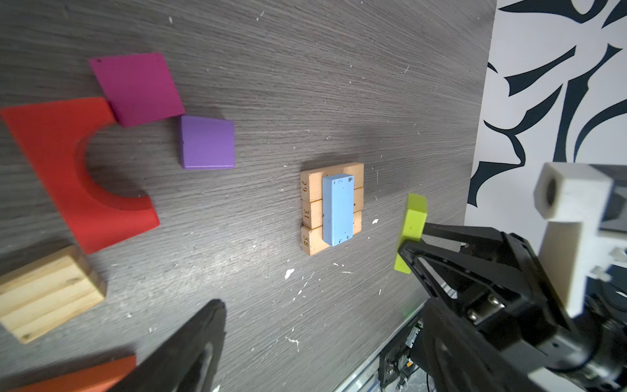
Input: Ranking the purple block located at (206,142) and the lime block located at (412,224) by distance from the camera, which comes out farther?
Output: The lime block is the more distant one.
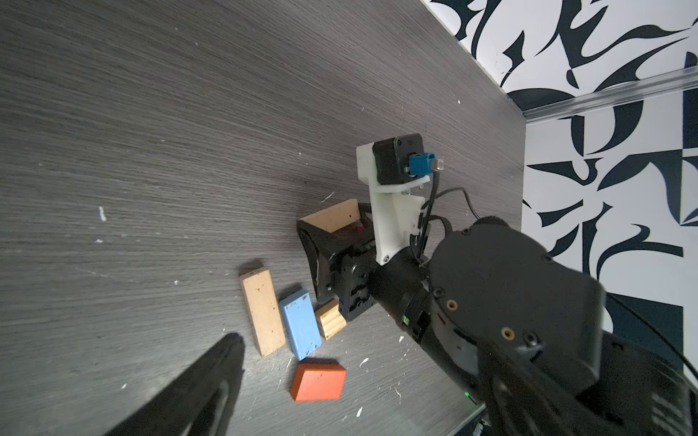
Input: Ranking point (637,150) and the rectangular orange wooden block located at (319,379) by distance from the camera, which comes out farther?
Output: Point (637,150) is the more distant one.
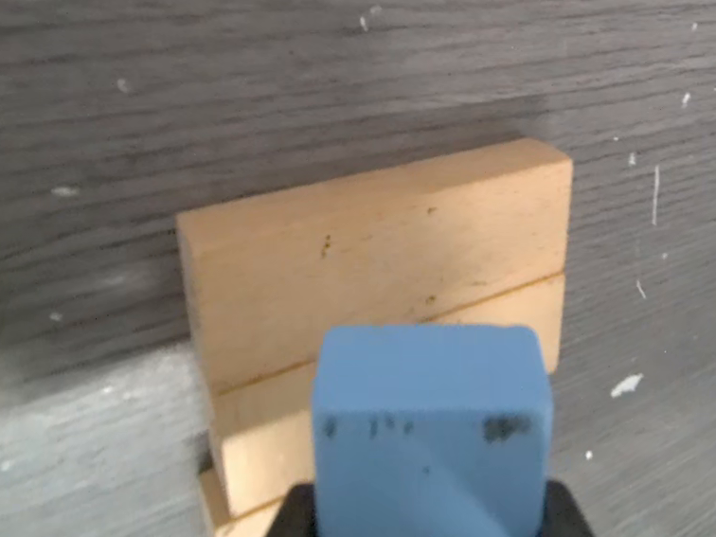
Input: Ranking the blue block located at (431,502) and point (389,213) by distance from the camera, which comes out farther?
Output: Point (389,213) is the more distant one.
